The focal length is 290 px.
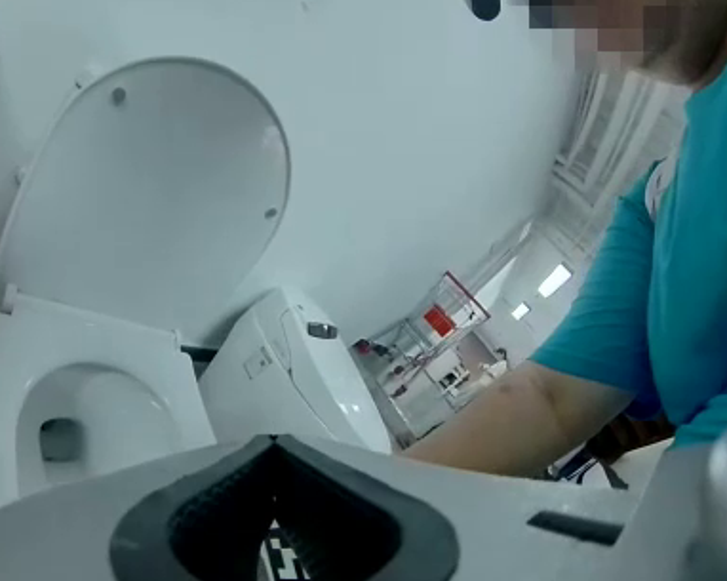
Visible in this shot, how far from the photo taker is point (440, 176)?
3.977ft

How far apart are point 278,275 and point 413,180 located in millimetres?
625

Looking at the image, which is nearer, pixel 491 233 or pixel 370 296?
pixel 370 296

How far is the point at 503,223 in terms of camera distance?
2428mm

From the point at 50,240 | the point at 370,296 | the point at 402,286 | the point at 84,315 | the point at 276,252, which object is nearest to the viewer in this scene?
the point at 50,240

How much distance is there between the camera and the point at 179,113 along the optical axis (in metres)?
0.251

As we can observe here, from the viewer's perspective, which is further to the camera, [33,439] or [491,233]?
[491,233]

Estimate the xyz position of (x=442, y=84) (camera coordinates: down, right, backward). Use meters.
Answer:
(-0.637, 0.286, -0.837)

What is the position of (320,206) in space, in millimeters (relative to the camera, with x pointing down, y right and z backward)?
(-256, -122, -857)

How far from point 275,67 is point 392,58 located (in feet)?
1.112

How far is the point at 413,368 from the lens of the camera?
106.86 inches

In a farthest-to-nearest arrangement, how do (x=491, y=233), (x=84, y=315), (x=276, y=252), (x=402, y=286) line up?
(x=491, y=233)
(x=402, y=286)
(x=276, y=252)
(x=84, y=315)

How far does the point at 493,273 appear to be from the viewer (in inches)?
120.88

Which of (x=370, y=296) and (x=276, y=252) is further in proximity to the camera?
(x=370, y=296)

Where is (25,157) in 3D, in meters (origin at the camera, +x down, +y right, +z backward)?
(-0.242, -0.534, -0.235)

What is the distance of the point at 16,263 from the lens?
0.588 feet

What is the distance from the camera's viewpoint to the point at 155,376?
35.3 cm

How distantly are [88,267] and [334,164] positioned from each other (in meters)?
0.667

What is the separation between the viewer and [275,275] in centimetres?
93.7

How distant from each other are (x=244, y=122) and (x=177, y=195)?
0.427ft

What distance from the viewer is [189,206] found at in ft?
1.086

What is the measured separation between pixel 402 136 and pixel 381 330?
152.5 centimetres

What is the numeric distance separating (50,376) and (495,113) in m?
1.615
